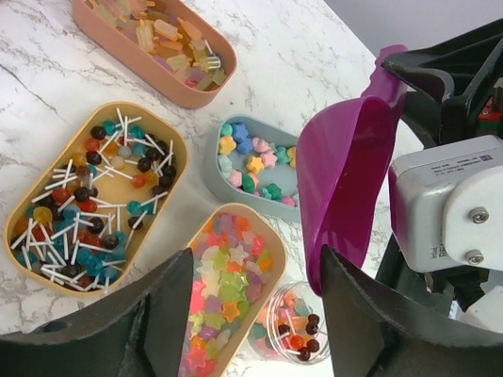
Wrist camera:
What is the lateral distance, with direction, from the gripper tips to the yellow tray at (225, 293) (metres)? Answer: Around 0.033 m left.
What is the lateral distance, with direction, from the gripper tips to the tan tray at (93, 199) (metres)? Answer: Around 0.154 m left.
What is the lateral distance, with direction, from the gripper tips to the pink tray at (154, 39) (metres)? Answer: Around 0.122 m left.
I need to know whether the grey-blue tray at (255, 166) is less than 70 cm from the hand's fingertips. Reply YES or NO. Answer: YES.
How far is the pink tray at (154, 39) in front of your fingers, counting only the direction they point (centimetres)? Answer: 35.7 cm forward.
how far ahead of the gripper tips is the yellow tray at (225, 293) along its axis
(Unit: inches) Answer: Around 4.0 in forward.
